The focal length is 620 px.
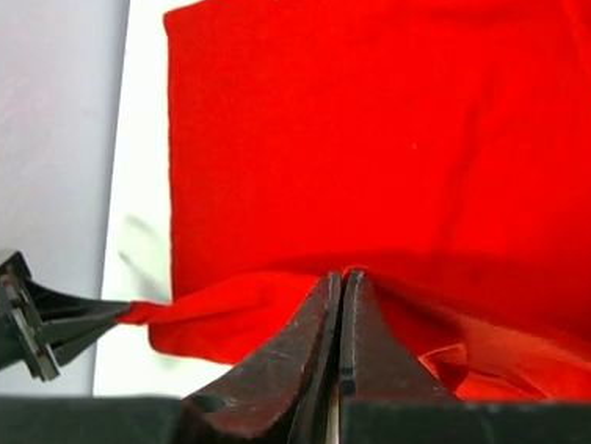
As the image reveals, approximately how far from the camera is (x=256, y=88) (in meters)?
0.534

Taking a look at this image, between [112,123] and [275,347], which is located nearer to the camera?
[275,347]

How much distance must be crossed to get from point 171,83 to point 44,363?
0.297m

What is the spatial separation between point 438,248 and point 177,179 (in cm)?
34.5

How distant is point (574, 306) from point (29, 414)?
1.035ft

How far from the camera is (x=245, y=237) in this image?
1.818 feet

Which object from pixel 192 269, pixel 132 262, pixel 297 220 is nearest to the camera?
pixel 297 220

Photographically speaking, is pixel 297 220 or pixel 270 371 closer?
pixel 270 371

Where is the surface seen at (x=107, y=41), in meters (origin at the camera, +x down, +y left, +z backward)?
(-0.217, 0.224, -0.764)

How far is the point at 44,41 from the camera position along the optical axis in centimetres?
72.4

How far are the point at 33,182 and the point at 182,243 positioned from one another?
233 millimetres

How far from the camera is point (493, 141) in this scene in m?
0.345

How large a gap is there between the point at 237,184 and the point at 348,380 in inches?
19.08

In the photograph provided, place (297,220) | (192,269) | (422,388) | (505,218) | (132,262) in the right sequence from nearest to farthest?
(422,388) → (505,218) → (297,220) → (192,269) → (132,262)

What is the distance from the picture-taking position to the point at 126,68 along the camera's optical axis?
0.746 m

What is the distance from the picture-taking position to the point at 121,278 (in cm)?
77.1

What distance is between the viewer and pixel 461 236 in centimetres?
36.5

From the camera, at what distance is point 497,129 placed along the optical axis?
0.341 m

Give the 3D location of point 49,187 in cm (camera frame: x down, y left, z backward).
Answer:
(-4.1, 29.1, -77.0)

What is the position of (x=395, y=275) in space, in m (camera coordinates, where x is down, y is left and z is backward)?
(0.036, -0.068, -0.412)

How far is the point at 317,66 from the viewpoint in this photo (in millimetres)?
468

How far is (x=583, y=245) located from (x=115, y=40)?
636 millimetres

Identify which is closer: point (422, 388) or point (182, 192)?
point (422, 388)
